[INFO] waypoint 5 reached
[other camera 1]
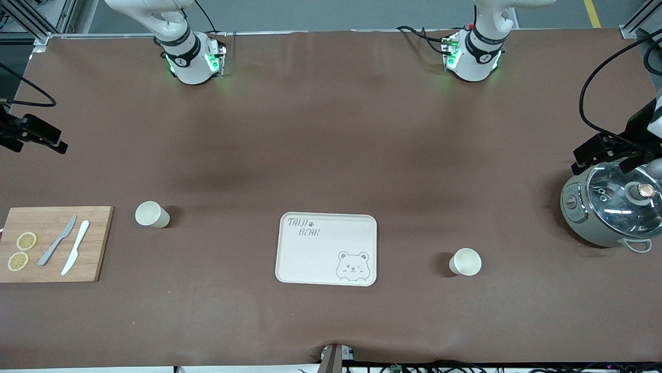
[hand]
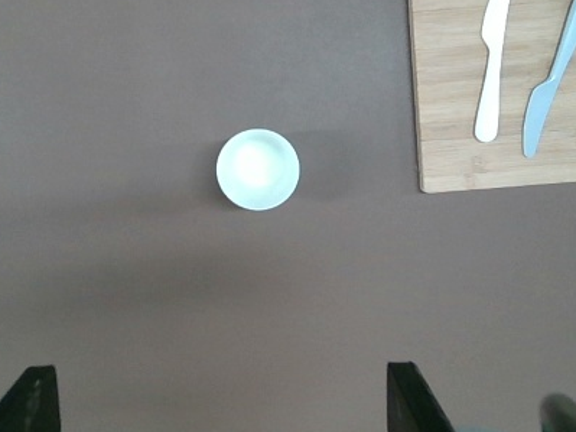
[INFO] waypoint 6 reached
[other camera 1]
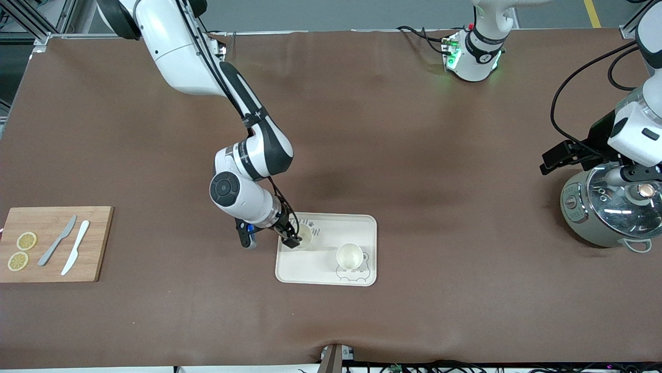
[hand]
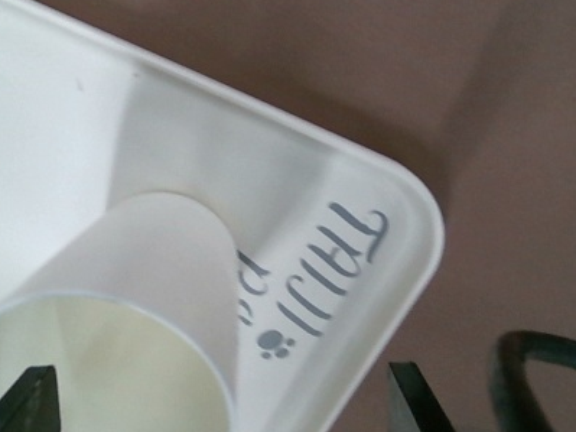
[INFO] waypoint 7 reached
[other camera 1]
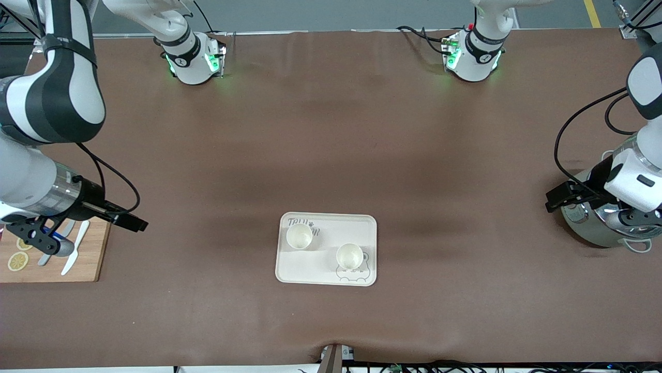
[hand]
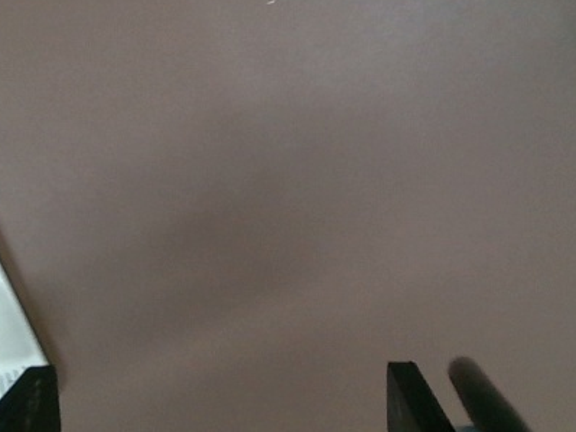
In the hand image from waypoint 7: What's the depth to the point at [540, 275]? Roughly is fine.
20 in.
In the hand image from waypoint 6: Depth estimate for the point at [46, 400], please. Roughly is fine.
6 in.
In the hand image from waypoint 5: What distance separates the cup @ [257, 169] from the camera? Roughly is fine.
22 in.
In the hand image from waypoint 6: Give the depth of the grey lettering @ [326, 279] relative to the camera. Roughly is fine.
9 in.
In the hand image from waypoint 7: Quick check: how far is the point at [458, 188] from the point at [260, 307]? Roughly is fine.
8 in.
